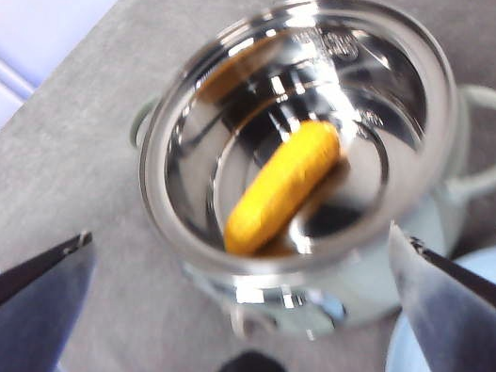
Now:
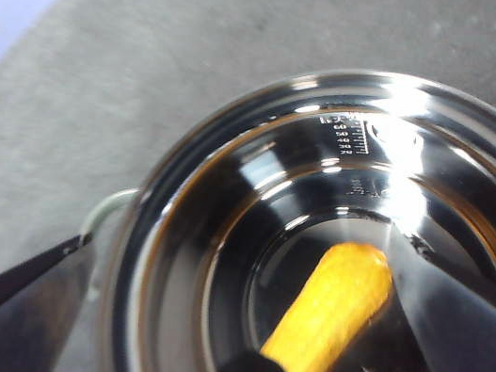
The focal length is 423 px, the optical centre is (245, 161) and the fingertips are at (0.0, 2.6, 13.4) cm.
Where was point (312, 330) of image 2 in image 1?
[280, 170]
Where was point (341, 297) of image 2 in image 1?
[300, 148]
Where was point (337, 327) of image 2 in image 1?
[296, 167]
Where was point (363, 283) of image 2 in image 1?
[315, 140]
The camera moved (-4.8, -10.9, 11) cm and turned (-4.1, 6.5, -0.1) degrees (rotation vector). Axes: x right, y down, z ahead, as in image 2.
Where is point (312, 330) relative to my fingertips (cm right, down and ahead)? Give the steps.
In image 1: (280, 170)
Lens distortion: small
With the camera's turn undone = (280, 170) rotated by (4.1, -6.5, 0.1) degrees = (232, 140)
Shift in y = 140 - 330 = -190 px
Pixels from centre = 140 - 161 = -21 px
Depth = (focal length × move down - pixels from centre × move ahead) / shift = (423 × (-10.9) - (-21) × 11) / (-190) = (-4610.7 - (-231)) / (-190) = -4379.7 / (-190) = 23.1 cm
Right of the camera = (x - centre x) × depth / focal length = (312 - 245) × 23.1 / 423 = 3.7 cm
Down from the camera = (y - centre y) × depth / focal length = (330 - 161) × 23.1 / 423 = 9.2 cm
From the fingertips = (right, down, depth) - fingertips = (3.7, 9.2, 23.1) - (0.0, 2.6, 13.4) = (3.7, 6.6, 9.7) cm
Would the fingertips close on that exact spot? no
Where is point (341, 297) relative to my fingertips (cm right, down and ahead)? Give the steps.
In image 1: (300, 148)
Lens distortion: small
With the camera's turn undone = (300, 148) rotated by (4.1, -6.5, 0.1) degrees = (252, 118)
Shift in y = 118 - 297 = -179 px
Pixels from centre = 118 - 161 = -43 px
Depth = (focal length × move down - pixels from centre × move ahead) / shift = (423 × (-10.9) - (-43) × 11) / (-179) = (-4610.7 - (-473)) / (-179) = -4137.7 / (-179) = 23.1 cm
Right of the camera = (x - centre x) × depth / focal length = (341 - 245) × 23.1 / 423 = 5.2 cm
Down from the camera = (y - centre y) × depth / focal length = (297 - 161) × 23.1 / 423 = 7.4 cm
From the fingertips = (right, down, depth) - fingertips = (5.2, 7.4, 23.1) - (0.0, 2.6, 13.4) = (5.2, 4.8, 9.7) cm
Would the fingertips close on that exact spot? no
